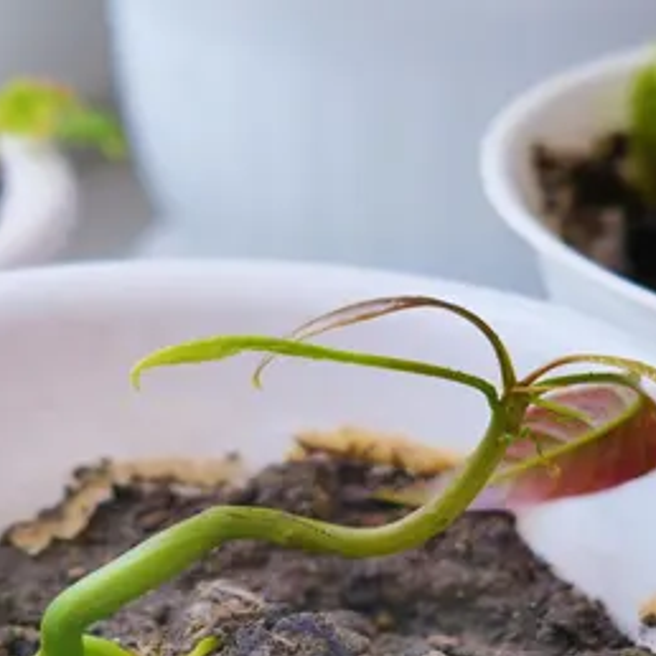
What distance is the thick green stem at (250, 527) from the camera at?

29.3 centimeters

